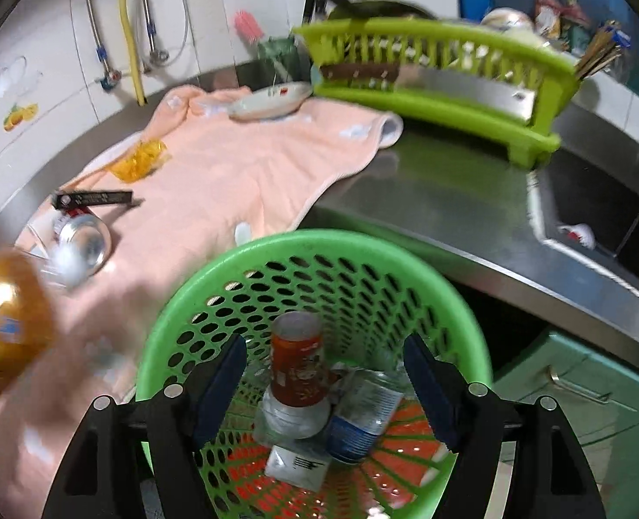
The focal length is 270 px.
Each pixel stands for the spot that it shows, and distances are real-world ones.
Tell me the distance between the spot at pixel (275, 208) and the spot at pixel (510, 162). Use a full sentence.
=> The vector from the spot at pixel (275, 208) to the spot at pixel (510, 162) has a length of 32.8 cm.
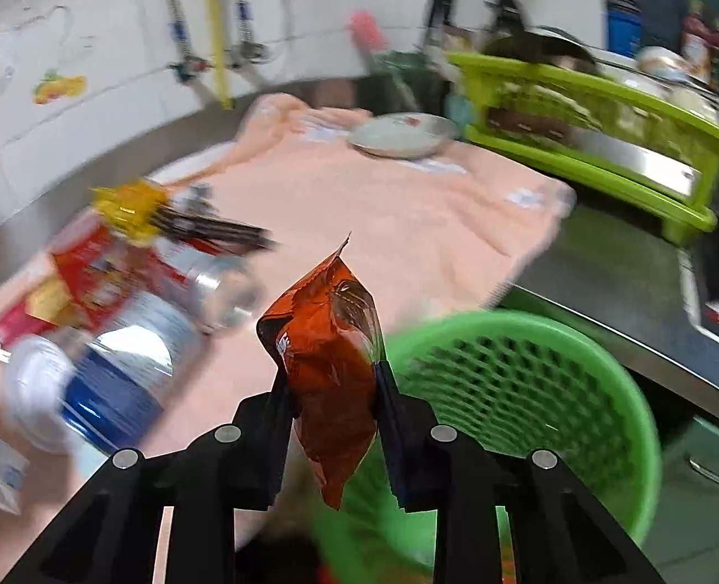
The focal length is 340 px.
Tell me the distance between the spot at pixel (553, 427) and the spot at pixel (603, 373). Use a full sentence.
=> The vector from the spot at pixel (553, 427) to the spot at pixel (603, 373) has a length of 10.0 cm.
